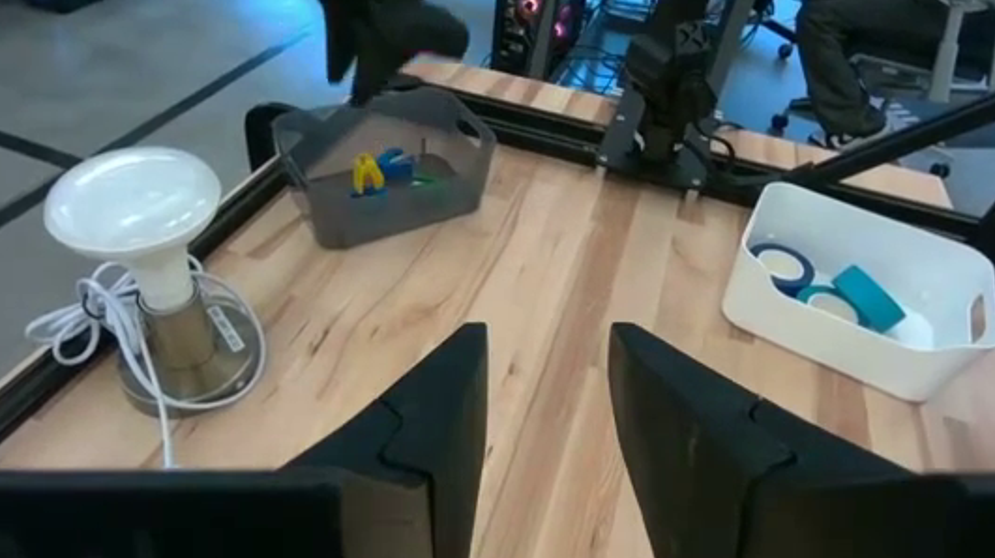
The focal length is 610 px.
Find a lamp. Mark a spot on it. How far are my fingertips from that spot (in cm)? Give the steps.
Where the fingertips would meet: at (553, 348), depth: about 11.0 cm
Lamp: at (132, 201), depth: about 35.0 cm
Ahead = object depth - fingertip depth = 35.0 - 11.0 = 24.0 cm
Right of the fingertips: about -22.2 cm
Down from the fingertips: about -4.3 cm
Total distance = sqrt(ahead^2 + right^2 + down^2) = sqrt(24.0^2 + (-22.2)^2 + (-4.3)^2) = 33.0 cm
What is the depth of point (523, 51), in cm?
253.2
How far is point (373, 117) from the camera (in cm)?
67.1
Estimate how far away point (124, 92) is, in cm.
240.2
